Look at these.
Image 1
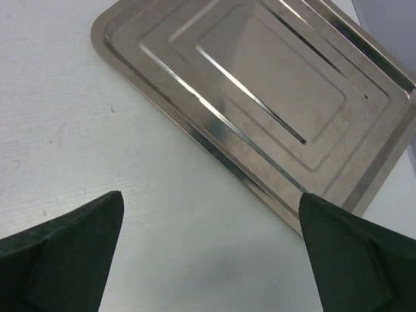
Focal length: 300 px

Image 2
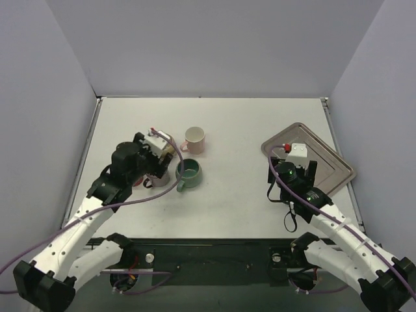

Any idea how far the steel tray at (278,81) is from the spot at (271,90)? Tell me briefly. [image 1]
Just about 1.6 cm.
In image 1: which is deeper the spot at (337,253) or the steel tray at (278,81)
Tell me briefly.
Looks like the steel tray at (278,81).
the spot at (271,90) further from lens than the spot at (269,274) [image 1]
yes
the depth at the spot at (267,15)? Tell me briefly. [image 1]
The spot at (267,15) sits about 36.5 cm away.
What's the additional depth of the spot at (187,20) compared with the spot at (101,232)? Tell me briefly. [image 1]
About 22.3 cm.
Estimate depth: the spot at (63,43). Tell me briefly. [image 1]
That's 31.4 cm.
